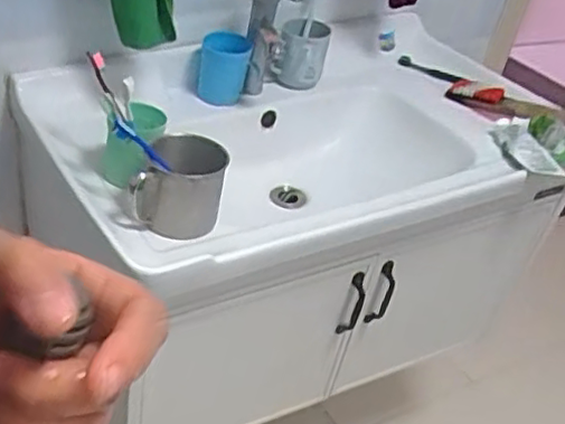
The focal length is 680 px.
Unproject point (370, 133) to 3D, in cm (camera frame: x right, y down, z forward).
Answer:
(14.0, -12.8, 120.3)

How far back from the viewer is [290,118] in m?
1.167

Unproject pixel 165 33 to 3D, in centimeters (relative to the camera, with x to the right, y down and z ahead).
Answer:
(-17.8, -26.7, 103.4)

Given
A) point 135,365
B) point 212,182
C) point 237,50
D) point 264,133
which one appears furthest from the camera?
point 264,133

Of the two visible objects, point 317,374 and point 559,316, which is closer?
point 317,374

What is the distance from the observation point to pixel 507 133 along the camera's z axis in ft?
3.698

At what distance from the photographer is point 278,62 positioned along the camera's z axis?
110.9 cm

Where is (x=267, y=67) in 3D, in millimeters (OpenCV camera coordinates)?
(-28, -229, 1133)

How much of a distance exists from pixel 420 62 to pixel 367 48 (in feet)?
0.318

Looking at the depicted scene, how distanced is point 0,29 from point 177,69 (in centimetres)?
29.1

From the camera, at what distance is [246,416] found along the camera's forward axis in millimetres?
1082

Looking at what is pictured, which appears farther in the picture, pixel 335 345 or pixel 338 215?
pixel 335 345

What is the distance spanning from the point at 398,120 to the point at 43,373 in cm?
104.8

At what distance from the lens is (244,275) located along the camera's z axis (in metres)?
0.826

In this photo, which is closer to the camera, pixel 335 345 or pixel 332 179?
pixel 335 345

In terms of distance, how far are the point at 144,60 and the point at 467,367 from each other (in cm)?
110.0

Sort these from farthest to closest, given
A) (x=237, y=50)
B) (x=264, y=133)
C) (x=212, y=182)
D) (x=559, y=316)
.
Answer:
(x=559, y=316), (x=264, y=133), (x=237, y=50), (x=212, y=182)

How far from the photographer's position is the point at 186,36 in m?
1.114

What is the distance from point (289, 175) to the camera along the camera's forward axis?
1.216 metres

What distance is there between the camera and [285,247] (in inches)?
32.85

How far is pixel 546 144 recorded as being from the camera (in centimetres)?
110.6

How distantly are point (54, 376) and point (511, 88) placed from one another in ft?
3.533

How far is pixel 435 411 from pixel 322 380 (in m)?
0.692
